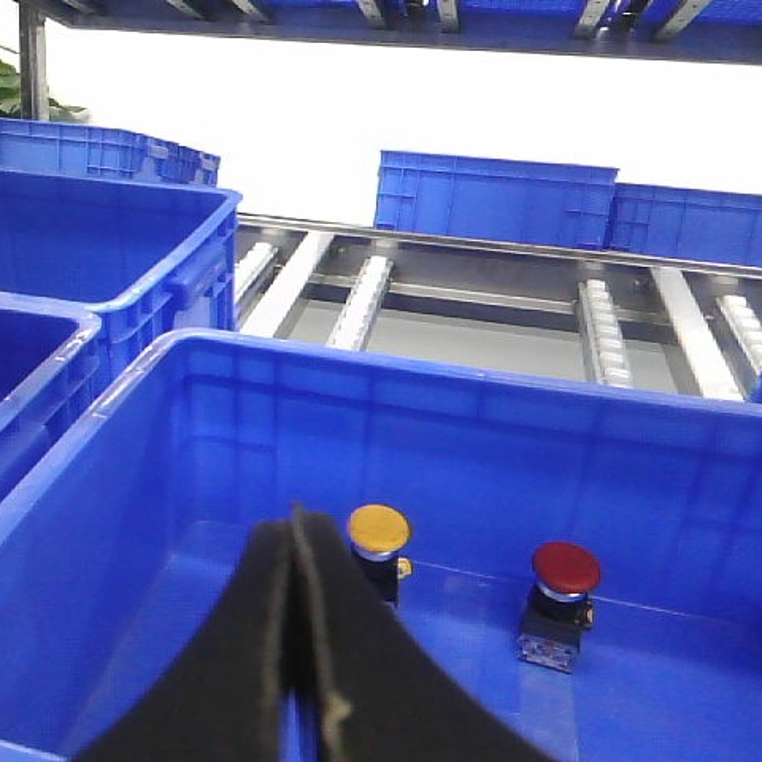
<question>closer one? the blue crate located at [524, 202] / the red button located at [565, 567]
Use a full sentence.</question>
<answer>Checking the blue crate located at [524, 202] against the red button located at [565, 567], the one with less depth is the red button.</answer>
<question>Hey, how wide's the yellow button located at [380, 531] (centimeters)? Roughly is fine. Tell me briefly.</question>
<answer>For the yellow button located at [380, 531], the width is 4cm.</answer>
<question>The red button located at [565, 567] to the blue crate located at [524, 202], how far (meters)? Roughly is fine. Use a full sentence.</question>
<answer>distance from the red button located at [565, 567] to the blue crate located at [524, 202] is roughly 0.82m</answer>
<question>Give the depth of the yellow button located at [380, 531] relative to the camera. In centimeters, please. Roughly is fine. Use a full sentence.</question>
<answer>The yellow button located at [380, 531] lies at roughly 46cm from the camera.</answer>
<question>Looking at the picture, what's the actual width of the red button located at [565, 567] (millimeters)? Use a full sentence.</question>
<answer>Side to side, the width of the red button located at [565, 567] is about 36mm.</answer>
